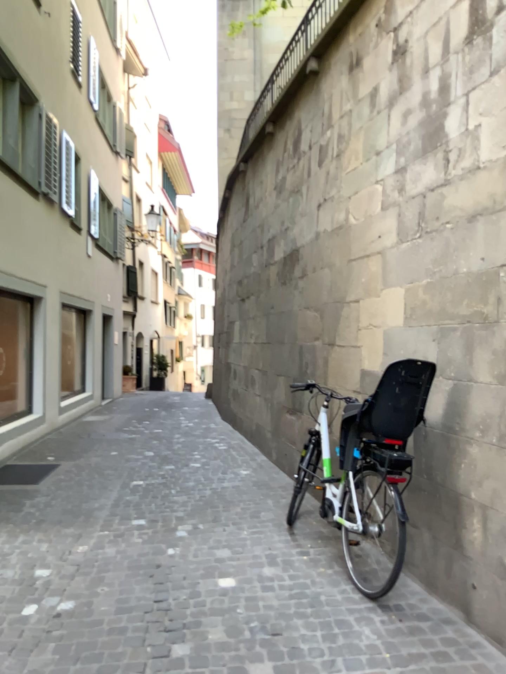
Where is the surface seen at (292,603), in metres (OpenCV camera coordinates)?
(0.21, 1.45, 3.00)

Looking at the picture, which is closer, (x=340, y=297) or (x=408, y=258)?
(x=408, y=258)

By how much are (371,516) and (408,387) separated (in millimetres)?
859

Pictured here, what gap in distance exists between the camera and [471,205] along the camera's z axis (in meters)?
2.91

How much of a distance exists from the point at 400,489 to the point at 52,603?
2070mm

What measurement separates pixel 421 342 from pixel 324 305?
1610mm

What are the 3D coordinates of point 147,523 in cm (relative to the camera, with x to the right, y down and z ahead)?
(-82, 146, 427)

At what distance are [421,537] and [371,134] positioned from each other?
280 centimetres

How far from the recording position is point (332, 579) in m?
3.27

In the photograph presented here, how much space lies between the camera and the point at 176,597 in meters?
3.10

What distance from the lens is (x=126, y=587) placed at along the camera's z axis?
3252 mm

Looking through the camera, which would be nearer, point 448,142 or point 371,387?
point 448,142

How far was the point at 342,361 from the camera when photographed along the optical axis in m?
4.40

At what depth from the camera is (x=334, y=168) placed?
4762mm

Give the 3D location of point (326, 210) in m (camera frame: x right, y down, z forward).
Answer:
(0.64, -1.10, 4.89)

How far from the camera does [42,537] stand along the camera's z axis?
4035 millimetres

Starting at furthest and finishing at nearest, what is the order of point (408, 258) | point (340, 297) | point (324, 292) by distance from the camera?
point (324, 292) > point (340, 297) > point (408, 258)

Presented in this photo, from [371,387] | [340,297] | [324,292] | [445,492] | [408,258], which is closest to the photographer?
[445,492]

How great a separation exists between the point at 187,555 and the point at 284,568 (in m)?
0.68

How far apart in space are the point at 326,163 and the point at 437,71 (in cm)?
177

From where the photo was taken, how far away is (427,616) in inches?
111

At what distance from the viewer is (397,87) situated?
373cm
